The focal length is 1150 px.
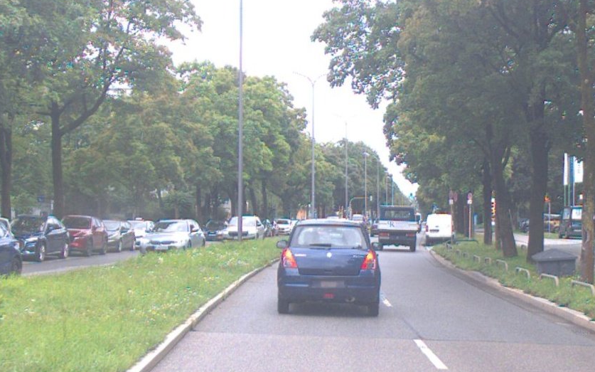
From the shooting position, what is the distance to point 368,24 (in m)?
39.1

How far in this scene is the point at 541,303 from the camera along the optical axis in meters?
22.5

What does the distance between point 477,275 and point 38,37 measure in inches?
677

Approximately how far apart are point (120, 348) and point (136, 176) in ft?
195

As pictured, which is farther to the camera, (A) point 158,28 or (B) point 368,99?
(A) point 158,28

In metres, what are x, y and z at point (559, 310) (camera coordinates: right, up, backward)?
(4.80, -2.17, -20.82)

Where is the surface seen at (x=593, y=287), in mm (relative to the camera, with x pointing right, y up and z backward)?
(6049, -1982, -23209)

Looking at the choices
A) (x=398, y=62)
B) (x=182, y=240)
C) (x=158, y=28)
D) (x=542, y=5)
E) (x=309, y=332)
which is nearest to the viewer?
(x=309, y=332)

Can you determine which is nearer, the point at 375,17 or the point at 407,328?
the point at 407,328

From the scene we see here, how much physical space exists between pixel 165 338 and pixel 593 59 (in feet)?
55.7

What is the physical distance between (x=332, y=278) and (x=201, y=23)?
133 ft

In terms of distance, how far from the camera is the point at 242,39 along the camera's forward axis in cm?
4193

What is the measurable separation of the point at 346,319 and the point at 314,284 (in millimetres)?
876

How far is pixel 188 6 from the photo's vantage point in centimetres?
5547

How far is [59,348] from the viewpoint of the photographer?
34.5 feet

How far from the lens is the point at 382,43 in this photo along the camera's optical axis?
136ft

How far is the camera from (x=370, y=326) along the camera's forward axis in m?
17.3

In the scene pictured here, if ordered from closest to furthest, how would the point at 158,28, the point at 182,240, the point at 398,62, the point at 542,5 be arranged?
the point at 542,5, the point at 398,62, the point at 182,240, the point at 158,28

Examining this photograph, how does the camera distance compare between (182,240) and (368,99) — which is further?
(182,240)

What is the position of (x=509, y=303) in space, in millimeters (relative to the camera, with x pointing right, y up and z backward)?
(4341, -2288, -23353)

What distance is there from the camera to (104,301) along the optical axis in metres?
17.3

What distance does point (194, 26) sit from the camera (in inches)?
2257

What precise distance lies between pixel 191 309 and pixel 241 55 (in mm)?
25885
